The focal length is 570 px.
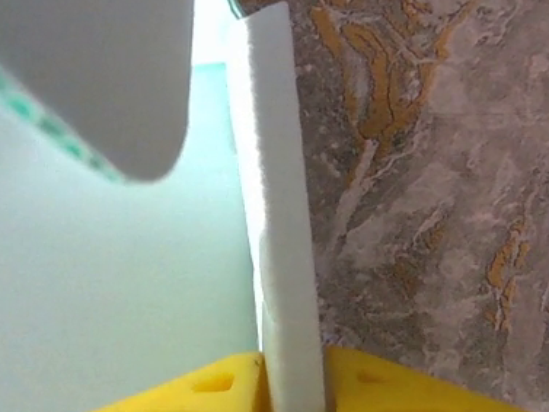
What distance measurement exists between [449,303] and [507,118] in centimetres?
3.7

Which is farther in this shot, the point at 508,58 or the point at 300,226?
the point at 508,58

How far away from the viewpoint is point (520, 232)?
0.348 ft

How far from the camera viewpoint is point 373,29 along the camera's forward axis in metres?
0.105

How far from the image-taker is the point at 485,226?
10.7 centimetres

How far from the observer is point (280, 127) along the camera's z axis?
2.94 inches

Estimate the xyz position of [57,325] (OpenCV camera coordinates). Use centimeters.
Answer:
(-4.5, 2.5, 12.2)

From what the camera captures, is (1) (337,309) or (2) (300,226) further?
(1) (337,309)

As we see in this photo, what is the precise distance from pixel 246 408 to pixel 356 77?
0.207 ft

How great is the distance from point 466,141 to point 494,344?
3.9cm

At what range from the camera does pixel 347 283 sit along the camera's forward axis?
0.111 metres

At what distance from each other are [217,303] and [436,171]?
0.052m

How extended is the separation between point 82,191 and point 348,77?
59mm

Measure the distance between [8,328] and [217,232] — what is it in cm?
4.9

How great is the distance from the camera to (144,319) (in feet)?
0.396

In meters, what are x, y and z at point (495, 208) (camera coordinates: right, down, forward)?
(0.042, 0.000, 0.106)

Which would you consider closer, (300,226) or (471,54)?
(300,226)

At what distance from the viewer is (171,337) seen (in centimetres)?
12.0

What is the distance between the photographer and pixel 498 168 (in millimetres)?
105

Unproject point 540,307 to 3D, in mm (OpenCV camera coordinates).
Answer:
(50, 19, 107)

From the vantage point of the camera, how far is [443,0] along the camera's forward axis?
103mm
